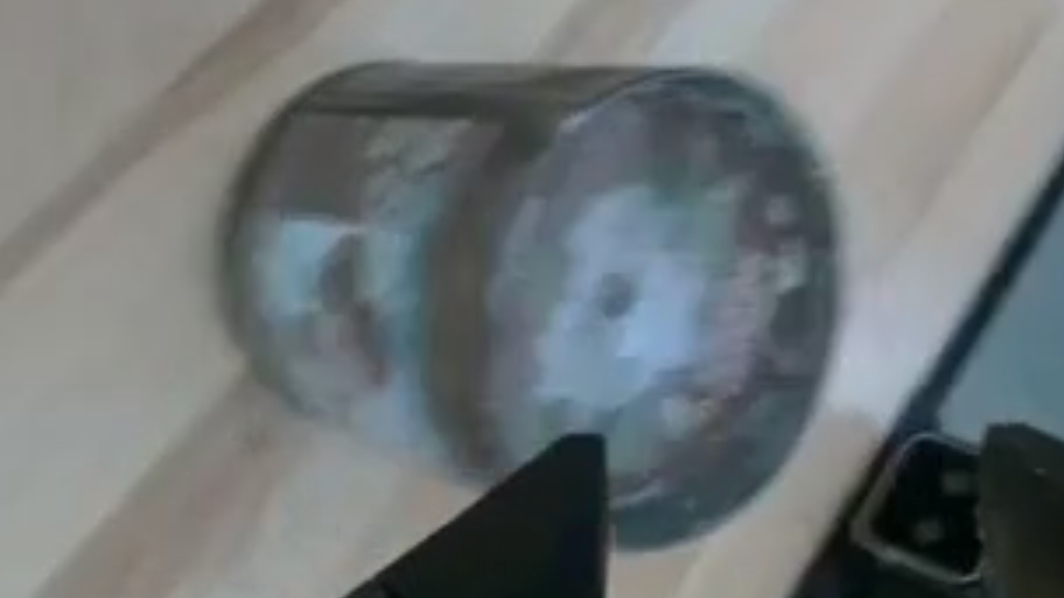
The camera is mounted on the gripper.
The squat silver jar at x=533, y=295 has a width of 6.2 cm.
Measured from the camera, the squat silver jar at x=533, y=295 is 15.5 cm away.
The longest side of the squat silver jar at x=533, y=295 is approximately 11.0 cm.
